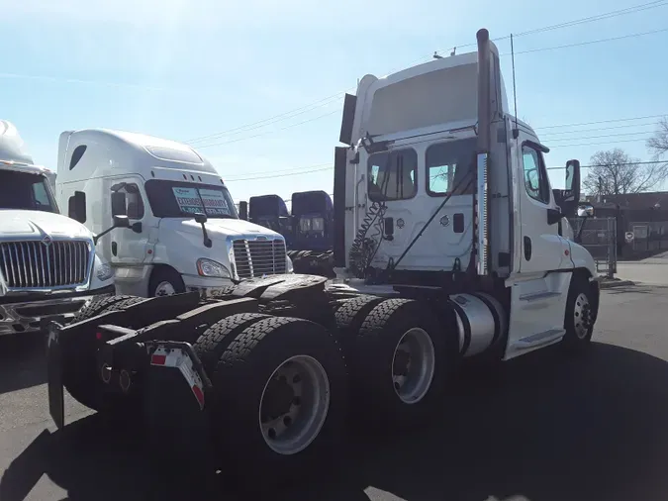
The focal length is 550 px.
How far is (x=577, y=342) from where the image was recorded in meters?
7.51

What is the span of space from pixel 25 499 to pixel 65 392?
2487mm

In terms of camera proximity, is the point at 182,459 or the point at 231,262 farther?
the point at 231,262

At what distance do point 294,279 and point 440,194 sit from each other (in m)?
2.52

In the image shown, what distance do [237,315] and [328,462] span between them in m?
1.21

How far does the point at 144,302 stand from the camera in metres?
4.21

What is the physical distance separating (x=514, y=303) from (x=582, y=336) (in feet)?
7.35

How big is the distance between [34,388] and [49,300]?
1.38 meters

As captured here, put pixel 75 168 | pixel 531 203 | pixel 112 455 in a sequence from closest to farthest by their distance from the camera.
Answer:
pixel 112 455, pixel 531 203, pixel 75 168

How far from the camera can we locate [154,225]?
966 cm

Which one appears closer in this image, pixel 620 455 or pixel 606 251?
pixel 620 455

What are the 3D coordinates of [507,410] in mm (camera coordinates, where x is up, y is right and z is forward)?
(-1479, 1602, 5113)

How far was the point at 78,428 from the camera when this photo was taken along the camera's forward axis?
4676 millimetres

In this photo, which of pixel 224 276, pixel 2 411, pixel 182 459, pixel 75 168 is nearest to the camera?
pixel 182 459

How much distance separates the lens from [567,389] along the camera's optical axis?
578 cm

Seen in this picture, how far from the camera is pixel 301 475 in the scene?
11.7 ft

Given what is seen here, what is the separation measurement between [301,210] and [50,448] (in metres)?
14.3

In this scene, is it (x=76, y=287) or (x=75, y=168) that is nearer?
(x=76, y=287)

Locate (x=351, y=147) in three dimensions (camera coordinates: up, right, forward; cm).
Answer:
(137, 24, 730)

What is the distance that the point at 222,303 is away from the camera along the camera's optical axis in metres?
4.02

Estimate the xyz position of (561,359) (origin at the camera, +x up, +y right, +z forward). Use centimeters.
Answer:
(-142, 296, 719)

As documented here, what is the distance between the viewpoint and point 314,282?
15.4 feet

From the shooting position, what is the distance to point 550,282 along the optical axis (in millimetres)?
6910
